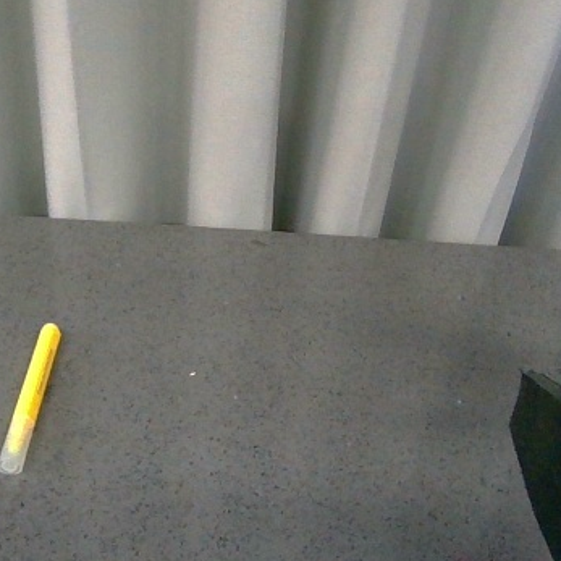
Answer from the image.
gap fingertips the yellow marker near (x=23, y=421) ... 34 centimeters
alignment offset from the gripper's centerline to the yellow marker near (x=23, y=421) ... left 11 centimeters / down 23 centimeters
